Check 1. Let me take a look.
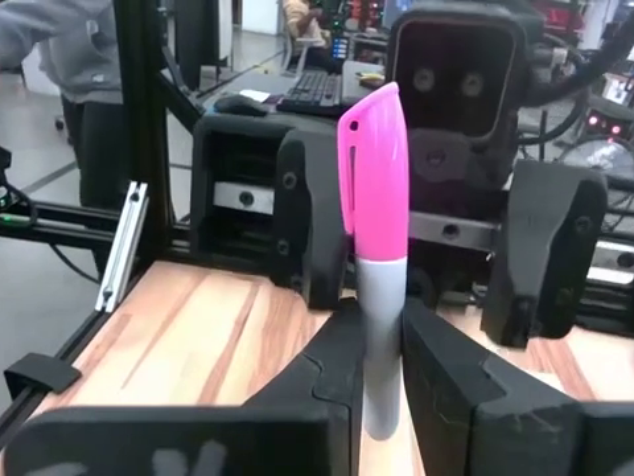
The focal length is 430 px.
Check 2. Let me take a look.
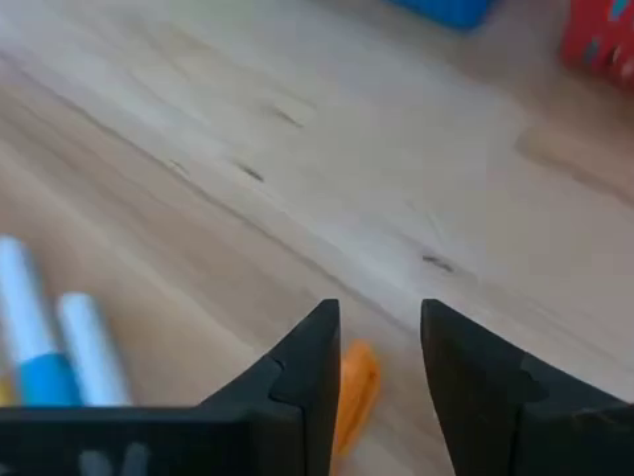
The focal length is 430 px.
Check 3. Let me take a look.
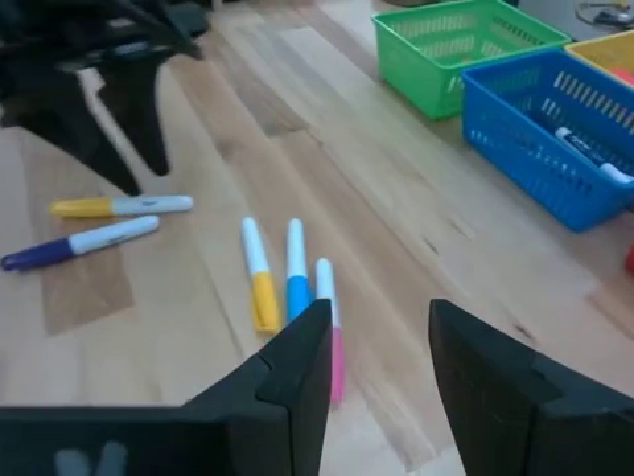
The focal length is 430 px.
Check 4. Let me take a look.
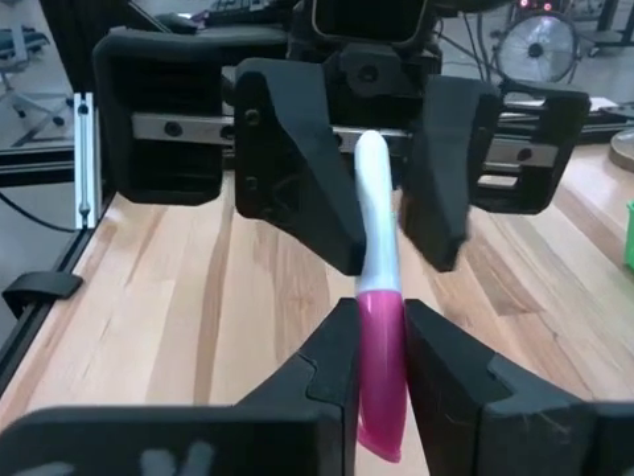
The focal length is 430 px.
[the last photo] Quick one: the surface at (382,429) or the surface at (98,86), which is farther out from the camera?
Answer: the surface at (98,86)
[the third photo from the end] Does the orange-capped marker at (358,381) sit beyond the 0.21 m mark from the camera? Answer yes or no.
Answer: no
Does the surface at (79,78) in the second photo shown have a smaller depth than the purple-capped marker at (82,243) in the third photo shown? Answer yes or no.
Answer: yes
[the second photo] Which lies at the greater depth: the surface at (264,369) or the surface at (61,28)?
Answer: the surface at (61,28)
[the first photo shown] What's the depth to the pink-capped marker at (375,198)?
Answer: 0.093 m
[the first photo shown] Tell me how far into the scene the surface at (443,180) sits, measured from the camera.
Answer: 0.166 m
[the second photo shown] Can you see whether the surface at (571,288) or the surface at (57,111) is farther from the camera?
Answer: the surface at (57,111)
